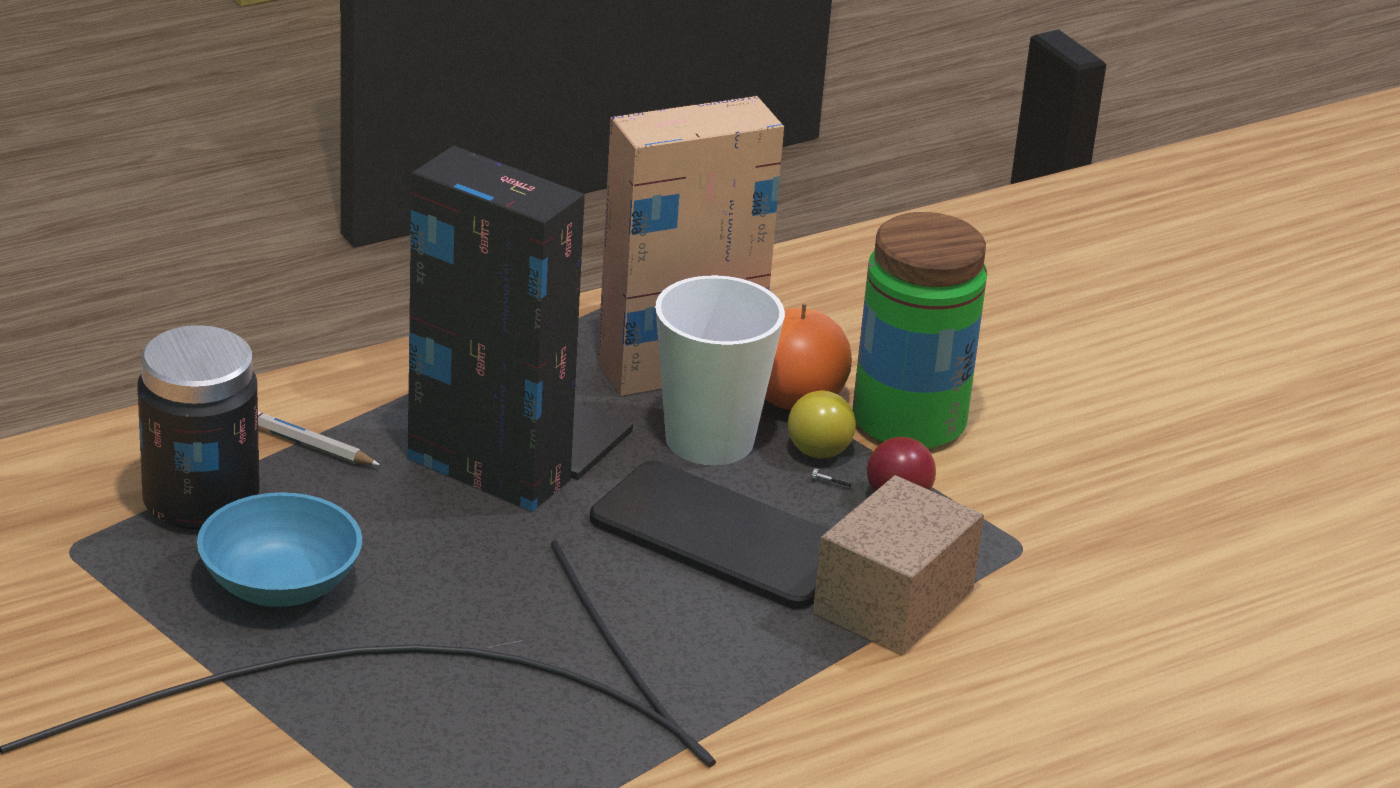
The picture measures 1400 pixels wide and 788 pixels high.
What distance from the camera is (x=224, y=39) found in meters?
3.554

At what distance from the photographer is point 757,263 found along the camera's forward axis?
6.028 ft

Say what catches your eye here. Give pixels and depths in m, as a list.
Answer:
- cup (715, 364): 1.747 m

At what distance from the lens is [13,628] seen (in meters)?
1.630

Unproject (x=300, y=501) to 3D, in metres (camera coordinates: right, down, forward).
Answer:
(-0.221, 0.059, 1.696)

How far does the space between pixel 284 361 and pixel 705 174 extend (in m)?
1.283

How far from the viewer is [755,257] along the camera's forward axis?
6.018 feet

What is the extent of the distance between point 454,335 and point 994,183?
174.4 cm

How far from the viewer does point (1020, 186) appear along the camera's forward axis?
2.099 meters

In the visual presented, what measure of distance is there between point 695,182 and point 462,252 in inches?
6.70

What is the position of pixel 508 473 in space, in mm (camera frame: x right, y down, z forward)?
(-109, 45, 1742)

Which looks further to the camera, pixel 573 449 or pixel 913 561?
pixel 573 449

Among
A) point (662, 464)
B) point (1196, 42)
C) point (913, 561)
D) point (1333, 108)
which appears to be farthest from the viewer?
point (1196, 42)

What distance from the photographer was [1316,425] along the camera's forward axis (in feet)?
6.149

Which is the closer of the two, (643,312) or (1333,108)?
(643,312)

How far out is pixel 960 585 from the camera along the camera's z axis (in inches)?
66.60

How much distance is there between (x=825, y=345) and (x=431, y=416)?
24.0cm

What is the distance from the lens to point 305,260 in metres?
3.158
